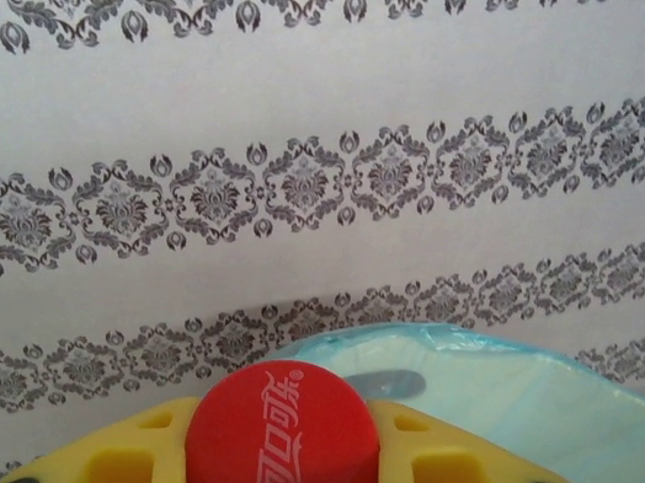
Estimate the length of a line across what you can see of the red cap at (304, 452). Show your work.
True size ≈ 2.9 cm
Edge pixels: (186, 452), (378, 452)
Size in pixels = 378 - 186 = 192 px
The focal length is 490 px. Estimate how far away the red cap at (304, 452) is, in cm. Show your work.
Depth = focal length * true size / size in pixels = 490 * 2.9 / 192 = 7.4 cm
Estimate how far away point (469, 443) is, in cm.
7.2
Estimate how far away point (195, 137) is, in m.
0.29
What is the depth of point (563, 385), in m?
0.24
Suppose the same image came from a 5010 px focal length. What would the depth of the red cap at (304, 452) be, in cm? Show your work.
Depth = focal length * true size / size in pixels = 5010 * 2.9 / 192 = 75.7 cm
